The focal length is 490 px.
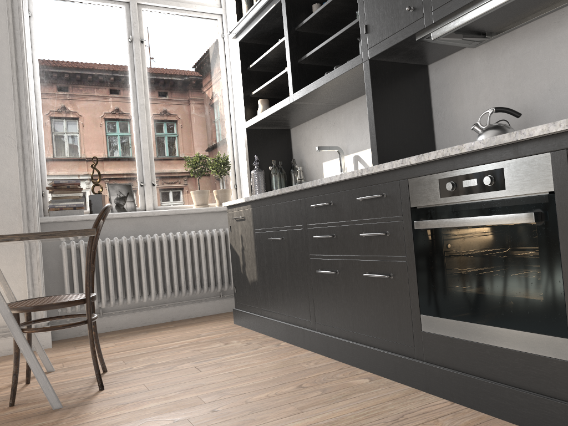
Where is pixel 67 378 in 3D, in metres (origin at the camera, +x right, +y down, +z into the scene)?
(-1.17, 0.87, 2.66)

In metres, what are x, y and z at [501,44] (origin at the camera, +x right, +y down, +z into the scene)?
(1.01, -0.80, 2.28)

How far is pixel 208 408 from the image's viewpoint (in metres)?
2.01

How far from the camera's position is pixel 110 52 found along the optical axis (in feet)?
14.2

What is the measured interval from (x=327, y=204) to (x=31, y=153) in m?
2.31

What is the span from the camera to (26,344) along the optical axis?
213 centimetres

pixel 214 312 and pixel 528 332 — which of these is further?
pixel 214 312

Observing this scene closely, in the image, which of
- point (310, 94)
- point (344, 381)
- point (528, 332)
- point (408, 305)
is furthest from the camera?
point (310, 94)

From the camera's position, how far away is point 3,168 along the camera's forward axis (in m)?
3.47

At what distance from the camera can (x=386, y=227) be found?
2158 mm

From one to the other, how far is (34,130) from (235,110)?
1779 millimetres

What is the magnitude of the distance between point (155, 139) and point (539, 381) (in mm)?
3744

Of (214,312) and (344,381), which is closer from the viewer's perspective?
(344,381)

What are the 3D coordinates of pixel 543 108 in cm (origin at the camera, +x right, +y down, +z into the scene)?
(112, -47, 212)

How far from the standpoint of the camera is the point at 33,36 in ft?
13.3

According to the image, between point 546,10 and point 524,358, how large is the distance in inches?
56.3

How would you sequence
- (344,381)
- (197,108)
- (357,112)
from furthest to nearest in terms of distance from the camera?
(197,108) > (357,112) > (344,381)

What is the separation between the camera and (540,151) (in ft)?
4.90

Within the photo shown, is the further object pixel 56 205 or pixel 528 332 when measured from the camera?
pixel 56 205

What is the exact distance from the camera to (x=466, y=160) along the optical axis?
5.72 feet

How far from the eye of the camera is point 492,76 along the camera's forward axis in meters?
2.34

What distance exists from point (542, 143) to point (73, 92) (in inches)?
150

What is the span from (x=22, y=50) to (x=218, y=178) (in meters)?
1.92
